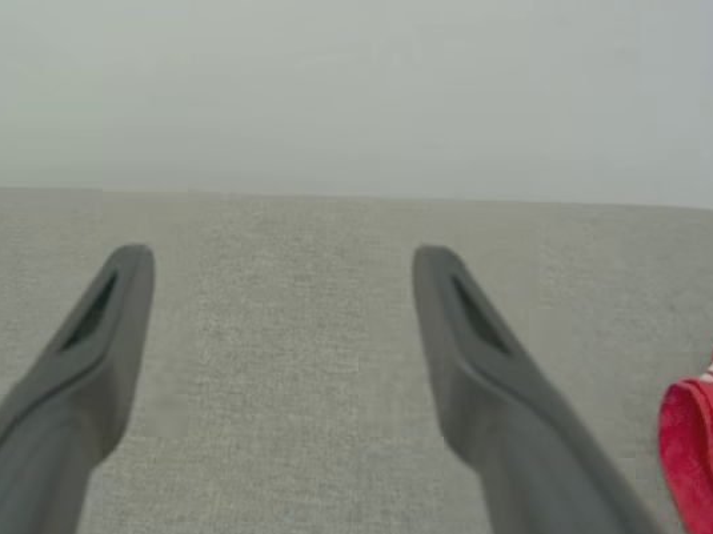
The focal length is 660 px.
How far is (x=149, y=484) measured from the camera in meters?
0.263

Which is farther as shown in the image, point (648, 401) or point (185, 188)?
point (185, 188)

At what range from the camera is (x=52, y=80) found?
607mm

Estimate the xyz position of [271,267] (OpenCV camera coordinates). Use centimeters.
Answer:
(-5.3, 0.0, 40.1)

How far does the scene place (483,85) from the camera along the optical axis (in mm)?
614

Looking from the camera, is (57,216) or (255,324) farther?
(57,216)

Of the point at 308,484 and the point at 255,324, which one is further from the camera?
the point at 255,324

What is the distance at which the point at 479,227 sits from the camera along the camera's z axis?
0.461 m

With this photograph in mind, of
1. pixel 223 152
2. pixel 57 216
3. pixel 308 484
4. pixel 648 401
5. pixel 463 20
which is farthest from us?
pixel 223 152

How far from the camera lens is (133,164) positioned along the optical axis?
2.148ft

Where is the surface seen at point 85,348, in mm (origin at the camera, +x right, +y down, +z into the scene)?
(-35, 10, 81)

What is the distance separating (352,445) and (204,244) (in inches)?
7.50

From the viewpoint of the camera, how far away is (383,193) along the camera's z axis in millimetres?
676

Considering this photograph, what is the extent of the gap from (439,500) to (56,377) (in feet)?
0.718

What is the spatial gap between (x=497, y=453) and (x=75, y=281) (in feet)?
1.144

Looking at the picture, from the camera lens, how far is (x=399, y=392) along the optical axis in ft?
1.035

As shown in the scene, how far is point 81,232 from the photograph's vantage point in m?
0.431

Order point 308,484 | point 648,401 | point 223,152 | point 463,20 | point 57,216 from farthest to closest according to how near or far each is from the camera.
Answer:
point 223,152
point 463,20
point 57,216
point 648,401
point 308,484

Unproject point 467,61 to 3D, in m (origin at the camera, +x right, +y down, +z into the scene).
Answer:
(0.100, -0.187, 0.601)

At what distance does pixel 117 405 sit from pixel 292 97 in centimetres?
56.5

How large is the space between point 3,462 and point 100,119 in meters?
0.628

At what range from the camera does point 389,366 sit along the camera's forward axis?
12.95 inches

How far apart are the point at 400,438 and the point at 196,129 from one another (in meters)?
0.440
